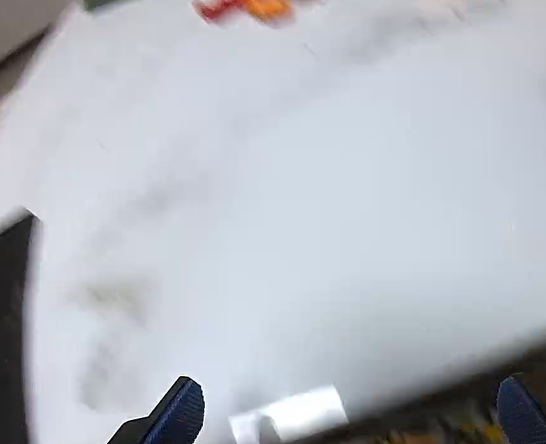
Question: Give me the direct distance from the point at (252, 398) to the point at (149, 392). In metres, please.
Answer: 0.047 metres.

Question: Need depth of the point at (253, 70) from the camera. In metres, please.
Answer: 0.269 metres.

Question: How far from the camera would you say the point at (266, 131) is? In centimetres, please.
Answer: 22.5 centimetres.

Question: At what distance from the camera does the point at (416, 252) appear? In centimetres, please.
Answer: 16.0 centimetres.

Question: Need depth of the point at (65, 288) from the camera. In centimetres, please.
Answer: 19.6 centimetres.

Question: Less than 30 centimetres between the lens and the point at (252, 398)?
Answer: Yes.

